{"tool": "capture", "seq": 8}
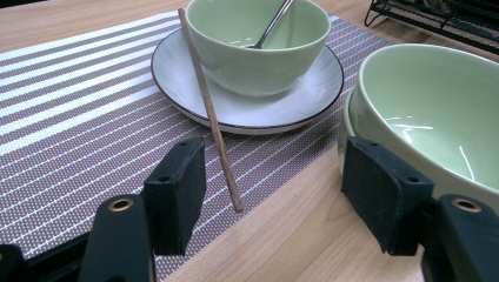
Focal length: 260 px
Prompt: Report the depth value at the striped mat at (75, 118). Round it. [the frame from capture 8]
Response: 9 in

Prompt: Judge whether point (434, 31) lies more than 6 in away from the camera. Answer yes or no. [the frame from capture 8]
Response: Yes

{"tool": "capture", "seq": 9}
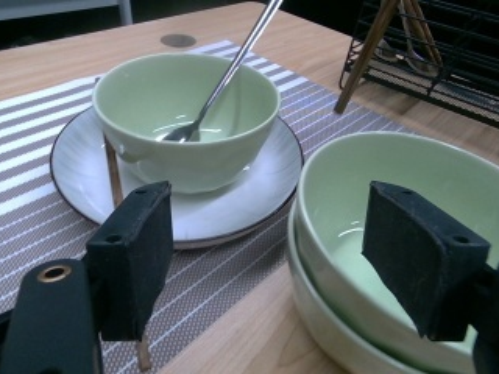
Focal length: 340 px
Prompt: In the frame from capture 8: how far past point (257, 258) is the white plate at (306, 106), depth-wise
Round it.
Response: 3 in

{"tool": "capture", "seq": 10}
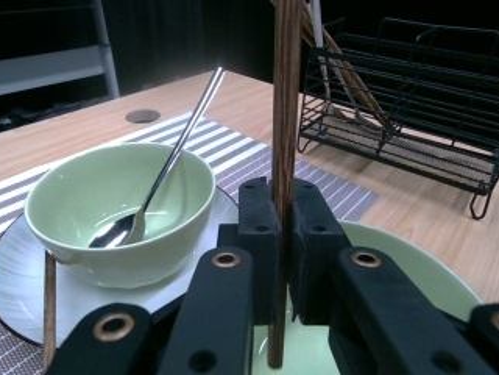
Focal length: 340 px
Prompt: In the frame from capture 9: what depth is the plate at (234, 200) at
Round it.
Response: 10 in

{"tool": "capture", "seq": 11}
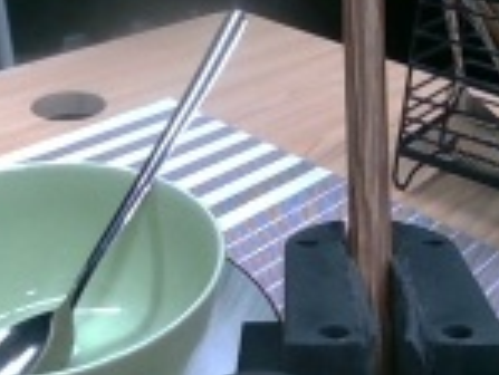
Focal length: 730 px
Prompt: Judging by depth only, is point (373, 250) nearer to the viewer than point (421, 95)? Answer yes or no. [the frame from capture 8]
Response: Yes

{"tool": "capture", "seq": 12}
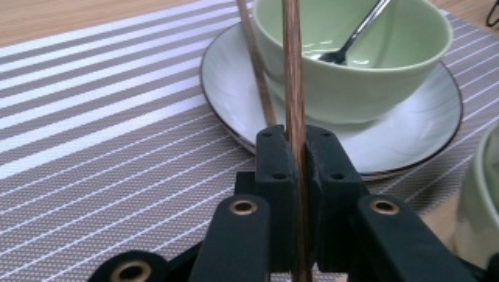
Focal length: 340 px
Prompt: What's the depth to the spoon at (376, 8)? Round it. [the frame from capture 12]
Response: 9 in

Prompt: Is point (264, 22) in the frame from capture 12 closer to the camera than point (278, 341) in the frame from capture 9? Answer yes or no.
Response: No

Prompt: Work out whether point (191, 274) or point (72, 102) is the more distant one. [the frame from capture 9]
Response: Point (72, 102)

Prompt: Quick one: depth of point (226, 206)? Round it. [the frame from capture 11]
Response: 16 in

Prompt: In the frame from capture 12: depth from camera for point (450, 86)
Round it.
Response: 9 in

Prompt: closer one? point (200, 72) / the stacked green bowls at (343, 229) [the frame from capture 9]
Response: The stacked green bowls at (343, 229)

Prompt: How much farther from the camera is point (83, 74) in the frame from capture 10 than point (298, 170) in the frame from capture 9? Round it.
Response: 60 in

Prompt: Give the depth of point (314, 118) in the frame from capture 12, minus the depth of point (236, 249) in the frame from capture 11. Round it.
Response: -6 in

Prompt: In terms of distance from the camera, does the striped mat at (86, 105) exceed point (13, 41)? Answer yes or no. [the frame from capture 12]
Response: No

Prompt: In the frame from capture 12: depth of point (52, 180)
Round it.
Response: 8 in

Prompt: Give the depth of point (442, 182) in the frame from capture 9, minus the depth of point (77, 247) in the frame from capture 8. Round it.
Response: 5 in

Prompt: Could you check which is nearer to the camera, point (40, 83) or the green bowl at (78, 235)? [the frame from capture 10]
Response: The green bowl at (78, 235)

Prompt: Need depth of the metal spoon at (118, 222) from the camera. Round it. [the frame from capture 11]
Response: 11 in

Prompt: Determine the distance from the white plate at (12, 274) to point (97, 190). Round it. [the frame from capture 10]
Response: 3 in

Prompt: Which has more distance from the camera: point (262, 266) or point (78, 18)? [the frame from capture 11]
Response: Point (78, 18)

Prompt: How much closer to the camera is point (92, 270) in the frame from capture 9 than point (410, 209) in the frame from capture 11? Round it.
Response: 13 in

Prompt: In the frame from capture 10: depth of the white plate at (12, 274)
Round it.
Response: 9 in

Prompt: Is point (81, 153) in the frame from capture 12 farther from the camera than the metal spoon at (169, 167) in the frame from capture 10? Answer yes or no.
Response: No

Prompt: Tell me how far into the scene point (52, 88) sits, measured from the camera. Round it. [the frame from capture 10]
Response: 77 in

